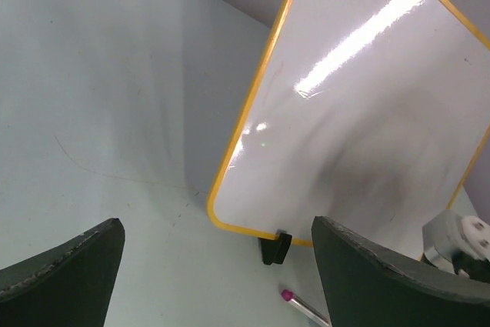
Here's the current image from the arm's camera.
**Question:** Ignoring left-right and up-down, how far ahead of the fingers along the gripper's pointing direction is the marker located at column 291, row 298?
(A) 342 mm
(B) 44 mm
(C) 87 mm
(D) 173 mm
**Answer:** B

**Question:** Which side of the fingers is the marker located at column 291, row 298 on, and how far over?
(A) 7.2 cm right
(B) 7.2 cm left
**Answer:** A

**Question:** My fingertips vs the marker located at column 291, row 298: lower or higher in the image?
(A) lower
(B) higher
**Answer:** B

